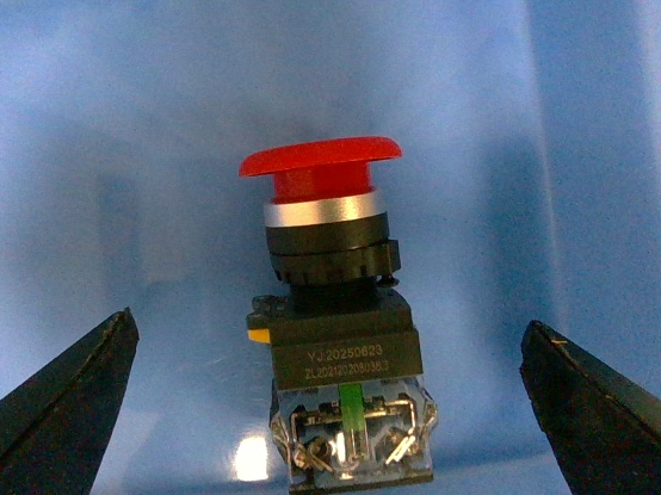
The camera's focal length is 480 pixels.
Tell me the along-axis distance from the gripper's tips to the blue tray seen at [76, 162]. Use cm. 4.7
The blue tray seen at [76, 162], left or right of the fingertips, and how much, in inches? 2.6 left
